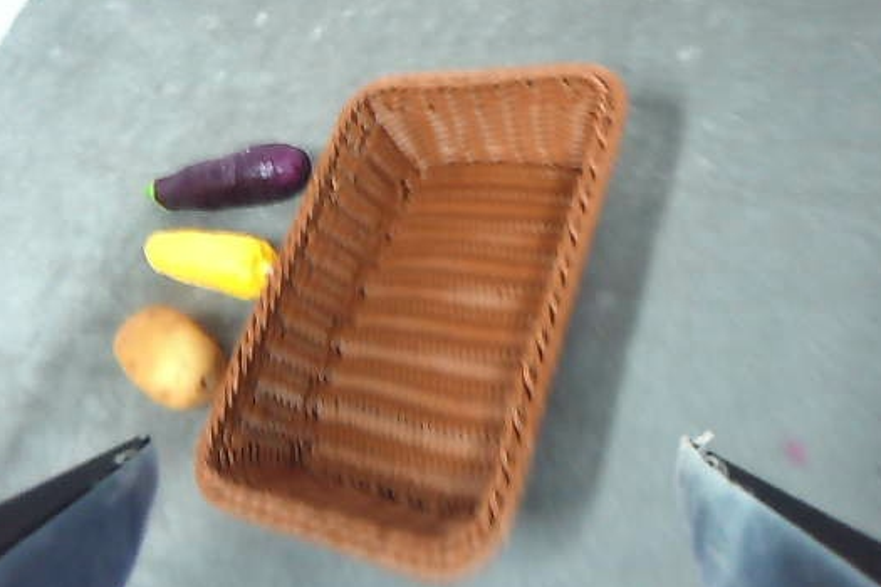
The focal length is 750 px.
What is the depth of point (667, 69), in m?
0.491
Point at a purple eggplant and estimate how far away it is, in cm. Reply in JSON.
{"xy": [232, 178], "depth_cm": 57.1}
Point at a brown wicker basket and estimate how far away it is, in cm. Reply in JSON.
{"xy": [418, 312], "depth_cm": 47.6}
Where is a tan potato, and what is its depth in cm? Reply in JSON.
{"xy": [166, 354], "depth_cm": 48.8}
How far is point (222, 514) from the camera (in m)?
0.475
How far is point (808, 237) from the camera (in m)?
0.403
